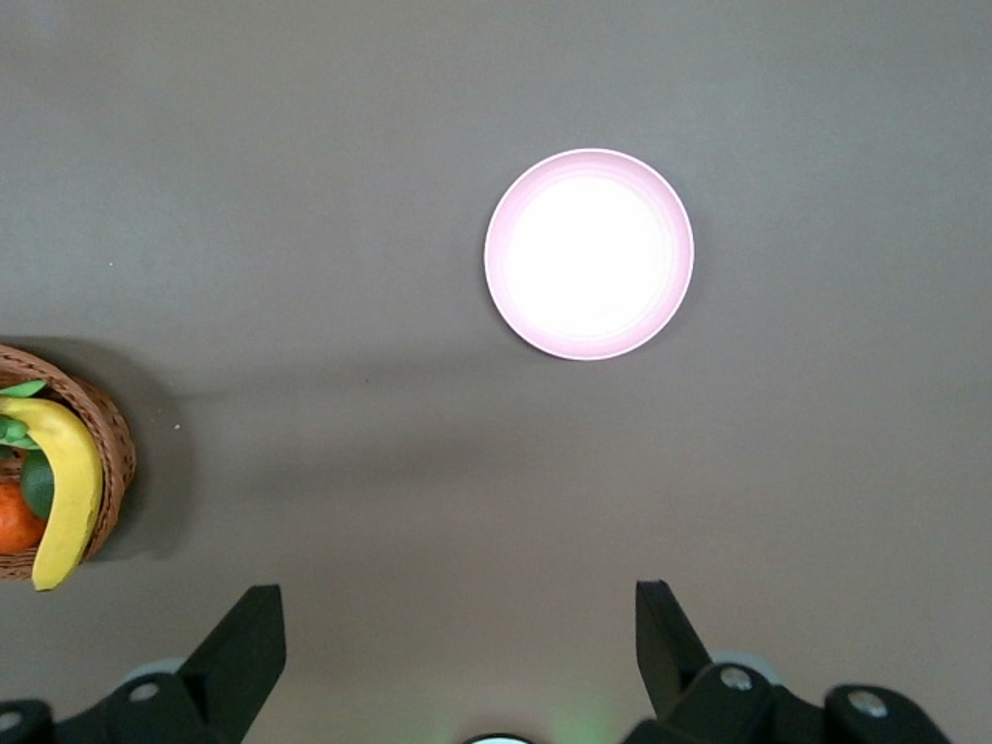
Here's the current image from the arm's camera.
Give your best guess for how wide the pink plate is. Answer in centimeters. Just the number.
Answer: 19.8
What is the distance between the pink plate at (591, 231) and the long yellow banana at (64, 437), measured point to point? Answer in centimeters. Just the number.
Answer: 52.7
